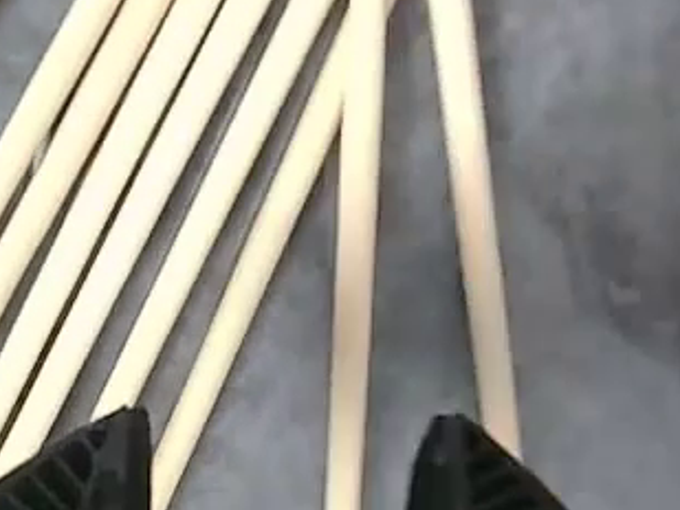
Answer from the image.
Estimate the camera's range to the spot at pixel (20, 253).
about 15.1 cm

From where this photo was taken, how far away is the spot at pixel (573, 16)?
about 15.2 cm

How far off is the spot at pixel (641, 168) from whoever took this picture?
about 16.2 cm

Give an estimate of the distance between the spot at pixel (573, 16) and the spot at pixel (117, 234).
about 7.5 cm

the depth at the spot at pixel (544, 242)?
about 16.4 cm

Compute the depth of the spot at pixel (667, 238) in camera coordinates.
about 16.7 cm

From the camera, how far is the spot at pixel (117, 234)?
about 15.1 cm

